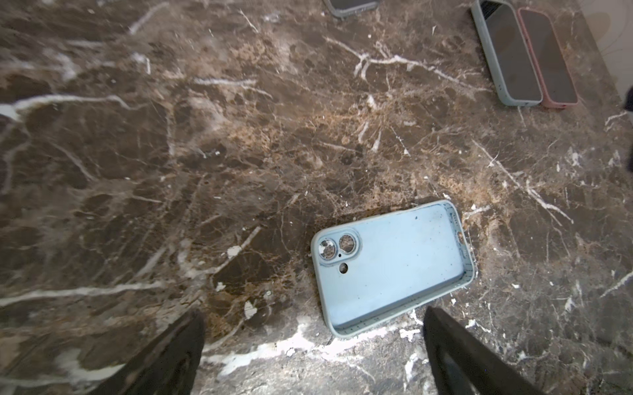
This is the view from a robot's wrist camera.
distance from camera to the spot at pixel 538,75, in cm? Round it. 31 cm.
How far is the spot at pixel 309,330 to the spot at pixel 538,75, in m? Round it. 0.43 m.
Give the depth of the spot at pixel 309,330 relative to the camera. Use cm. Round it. 16 cm.
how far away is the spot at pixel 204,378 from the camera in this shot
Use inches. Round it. 5 in.
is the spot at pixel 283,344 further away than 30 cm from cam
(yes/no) No.
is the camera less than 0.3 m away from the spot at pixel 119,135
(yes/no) Yes.
